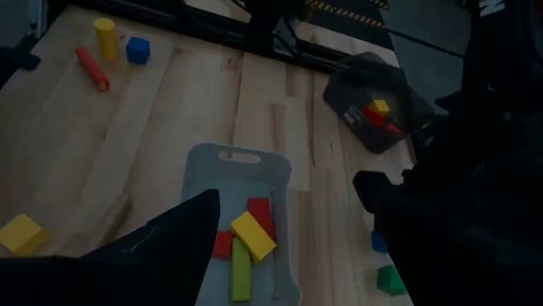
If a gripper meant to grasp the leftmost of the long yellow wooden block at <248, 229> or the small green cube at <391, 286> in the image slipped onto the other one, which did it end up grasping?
The small green cube
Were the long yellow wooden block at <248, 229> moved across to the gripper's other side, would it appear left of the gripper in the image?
No
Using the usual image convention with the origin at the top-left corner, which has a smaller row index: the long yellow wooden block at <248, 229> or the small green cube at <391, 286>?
The long yellow wooden block
